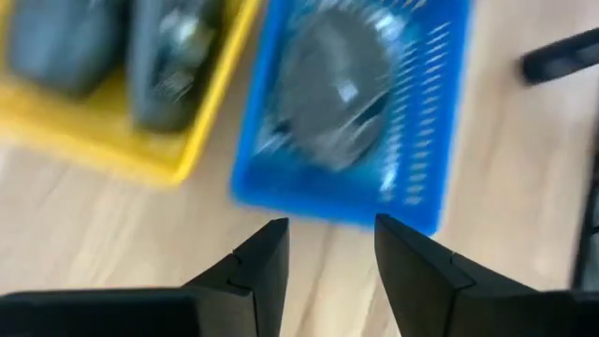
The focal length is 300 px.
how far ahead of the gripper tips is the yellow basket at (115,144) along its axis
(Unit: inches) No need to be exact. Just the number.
1
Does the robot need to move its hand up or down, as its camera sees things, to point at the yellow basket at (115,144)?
up
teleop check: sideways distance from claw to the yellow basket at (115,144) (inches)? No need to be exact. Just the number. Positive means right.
-4
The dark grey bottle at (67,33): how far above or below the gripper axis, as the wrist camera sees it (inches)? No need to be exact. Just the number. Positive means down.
-3
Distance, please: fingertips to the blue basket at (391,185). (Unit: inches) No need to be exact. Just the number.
4
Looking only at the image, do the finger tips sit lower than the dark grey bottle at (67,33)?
yes
